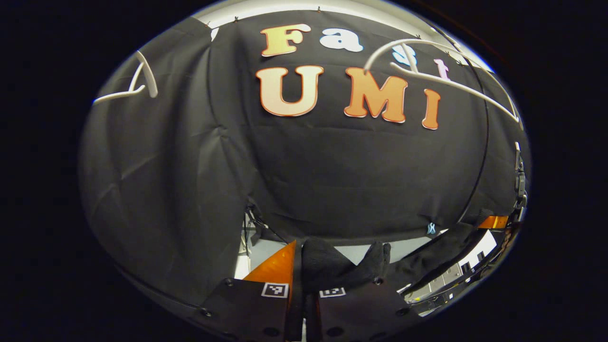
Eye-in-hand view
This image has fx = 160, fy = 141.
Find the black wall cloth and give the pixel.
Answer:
(x=332, y=166)
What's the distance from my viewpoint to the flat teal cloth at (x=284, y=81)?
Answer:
I can't see the flat teal cloth here.
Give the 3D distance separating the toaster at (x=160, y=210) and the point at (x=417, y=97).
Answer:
I'd need a view that shows the toaster, and this one doesn't.
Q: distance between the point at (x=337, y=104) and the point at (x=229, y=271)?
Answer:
Straight line: 1181 mm.
